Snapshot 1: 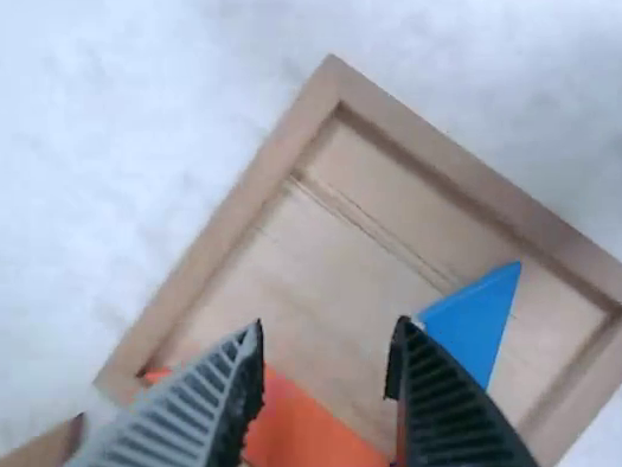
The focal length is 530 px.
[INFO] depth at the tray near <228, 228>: 6.3 inches
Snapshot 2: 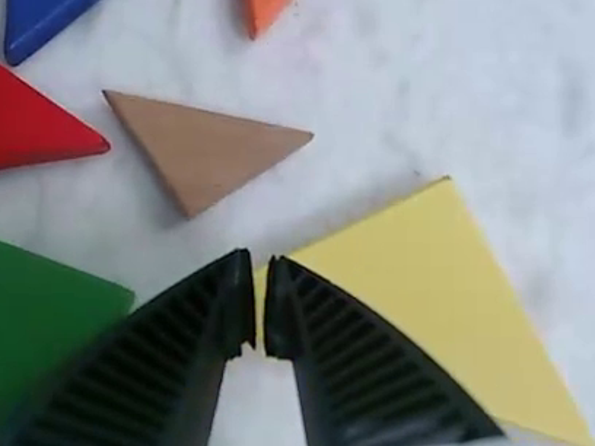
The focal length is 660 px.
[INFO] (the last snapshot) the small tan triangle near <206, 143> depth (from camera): 5.9 inches
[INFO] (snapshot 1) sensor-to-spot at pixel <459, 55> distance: 6.1 inches
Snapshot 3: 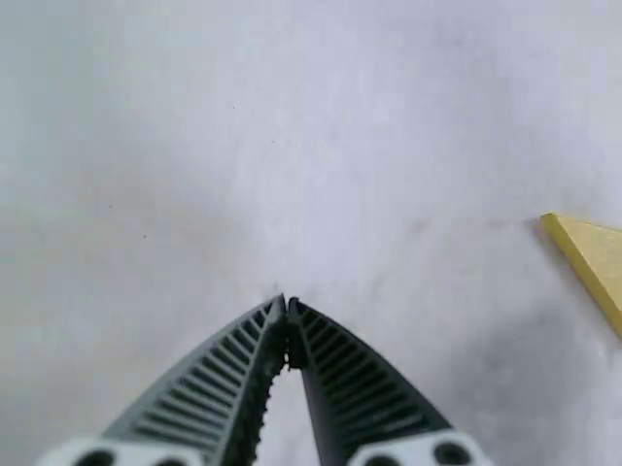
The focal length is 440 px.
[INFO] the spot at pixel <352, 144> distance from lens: 7.4 inches
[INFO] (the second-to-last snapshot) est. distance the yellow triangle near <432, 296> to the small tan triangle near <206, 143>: 2.5 inches
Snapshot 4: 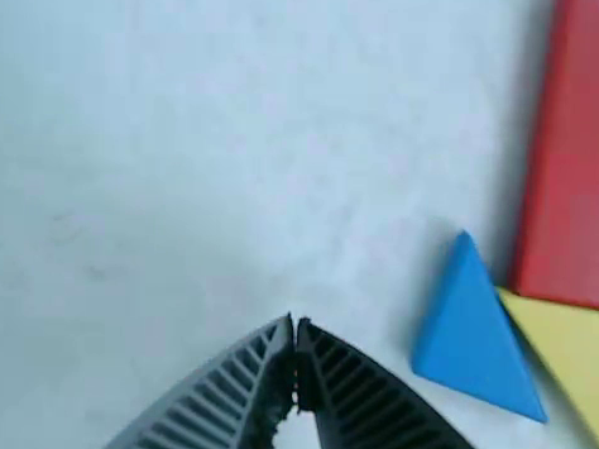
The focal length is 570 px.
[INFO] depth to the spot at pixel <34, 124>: 5.3 inches
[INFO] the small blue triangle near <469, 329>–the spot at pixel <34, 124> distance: 4.3 inches
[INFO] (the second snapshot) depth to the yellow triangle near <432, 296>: 5.9 inches
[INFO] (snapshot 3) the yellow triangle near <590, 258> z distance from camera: 7.2 inches
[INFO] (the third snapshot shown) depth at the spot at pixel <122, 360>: 6.8 inches
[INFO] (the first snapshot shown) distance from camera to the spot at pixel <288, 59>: 6.2 inches
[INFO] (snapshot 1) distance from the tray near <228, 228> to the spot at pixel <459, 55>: 3.3 inches
